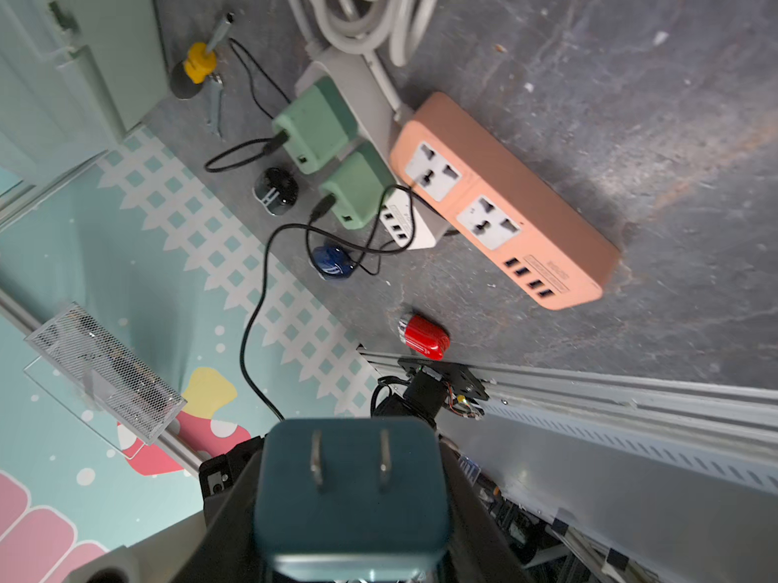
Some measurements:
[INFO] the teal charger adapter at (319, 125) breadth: 5.1 cm
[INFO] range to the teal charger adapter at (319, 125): 22.2 cm
